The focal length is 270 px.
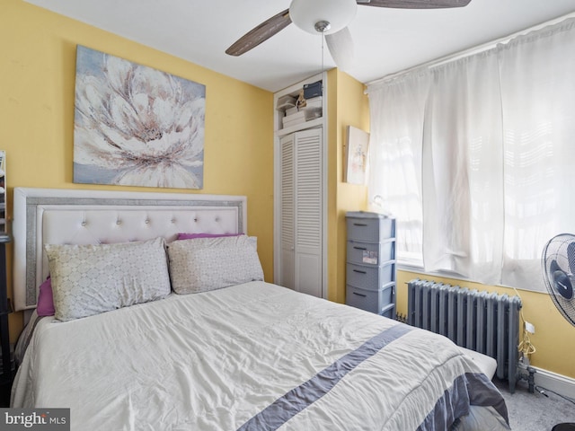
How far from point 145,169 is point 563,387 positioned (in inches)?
131

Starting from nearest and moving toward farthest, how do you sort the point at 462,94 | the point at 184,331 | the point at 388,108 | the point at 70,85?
the point at 184,331 < the point at 70,85 < the point at 462,94 < the point at 388,108

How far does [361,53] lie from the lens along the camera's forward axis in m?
2.22

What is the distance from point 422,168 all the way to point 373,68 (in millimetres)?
1030

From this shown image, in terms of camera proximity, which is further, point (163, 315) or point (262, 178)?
point (262, 178)

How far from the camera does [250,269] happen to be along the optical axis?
2168mm

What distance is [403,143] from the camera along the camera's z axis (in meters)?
2.52

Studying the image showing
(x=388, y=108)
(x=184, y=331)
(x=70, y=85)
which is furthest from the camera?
(x=388, y=108)

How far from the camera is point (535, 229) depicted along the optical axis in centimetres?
186

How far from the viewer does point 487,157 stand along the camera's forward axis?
6.68ft

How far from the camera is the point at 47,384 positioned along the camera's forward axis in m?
0.90

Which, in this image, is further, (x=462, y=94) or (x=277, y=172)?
(x=277, y=172)

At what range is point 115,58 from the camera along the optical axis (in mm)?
1946

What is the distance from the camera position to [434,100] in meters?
2.31

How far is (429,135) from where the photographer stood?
2.32 m

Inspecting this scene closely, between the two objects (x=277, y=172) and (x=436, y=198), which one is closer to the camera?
(x=436, y=198)

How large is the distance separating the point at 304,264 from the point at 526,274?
173 centimetres

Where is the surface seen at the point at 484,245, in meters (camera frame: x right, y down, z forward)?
(1.50, 0.23, 2.05)

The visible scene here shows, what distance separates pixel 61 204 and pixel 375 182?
2545mm

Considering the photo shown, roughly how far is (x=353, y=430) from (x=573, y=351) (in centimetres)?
204

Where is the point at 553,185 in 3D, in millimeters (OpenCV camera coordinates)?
(1769, -200, 1787)

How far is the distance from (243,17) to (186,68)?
817 mm

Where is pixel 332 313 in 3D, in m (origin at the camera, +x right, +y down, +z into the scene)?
(0.25, 0.55, 1.51)
